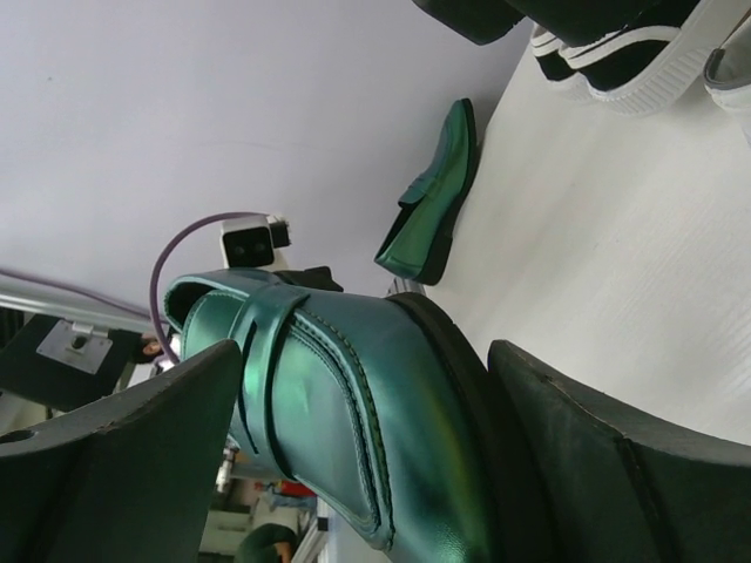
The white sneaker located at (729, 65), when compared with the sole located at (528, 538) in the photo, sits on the right.
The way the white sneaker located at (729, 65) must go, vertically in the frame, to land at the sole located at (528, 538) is down.
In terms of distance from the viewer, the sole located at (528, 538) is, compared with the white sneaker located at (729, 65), closer.
